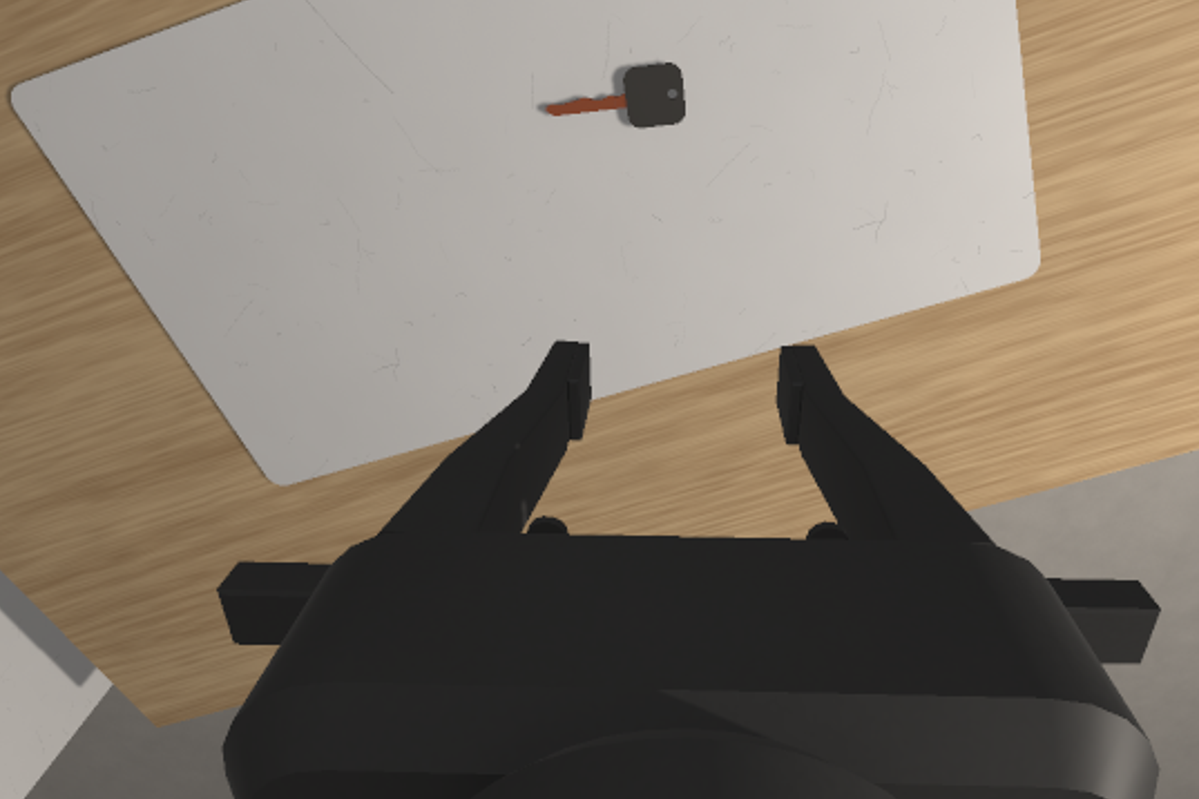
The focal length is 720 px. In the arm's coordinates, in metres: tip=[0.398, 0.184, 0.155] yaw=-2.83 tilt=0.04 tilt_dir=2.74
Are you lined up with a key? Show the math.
Key: pixel (639, 97)
Spot straight below the gripper: (672, 179)
Offset right in the picture ≈ -0.014 m
Offset up in the picture ≈ 0.035 m
Picture right, in the arm's axes = (cos(yaw), sin(yaw)) = (cos(-2.83), sin(-2.83)) = (-0.952, -0.307)
Picture up, in the arm's axes = (-sin(yaw), cos(yaw)) = (0.307, -0.952)
Move = offset right × picture right + offset up × picture up = -0.014 × (-0.952, -0.307) + 0.035 × (0.307, -0.952) = (0.024, -0.029) m
Target = tip + move = (0.398, 0.184) + (0.024, -0.029) = (0.422, 0.155) m
Length of the move = √(0.024² + (-0.029)²) = 0.038 m
Lined up (within 0.02 m)? 0.038 ≥ 0.02, so no
